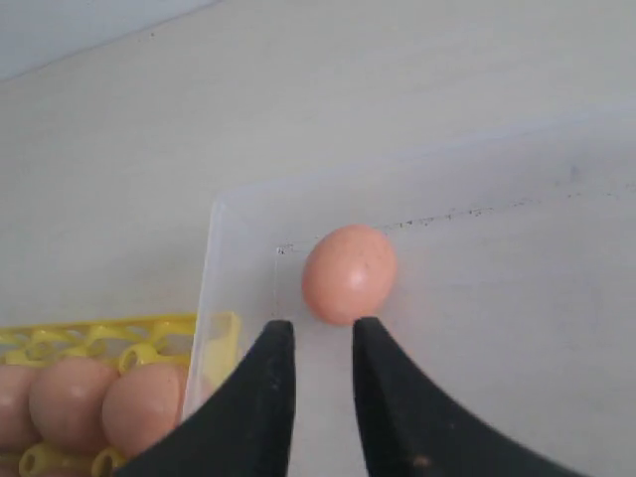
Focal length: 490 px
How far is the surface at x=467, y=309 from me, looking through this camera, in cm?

Around 24.1cm.

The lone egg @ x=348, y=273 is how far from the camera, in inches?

Around 9.0in.

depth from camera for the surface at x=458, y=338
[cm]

Around 23.7cm.

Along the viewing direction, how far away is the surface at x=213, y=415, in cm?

Around 7.7cm.

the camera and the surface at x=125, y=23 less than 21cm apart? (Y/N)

N.

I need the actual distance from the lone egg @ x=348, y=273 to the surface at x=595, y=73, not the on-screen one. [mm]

Around 179mm.

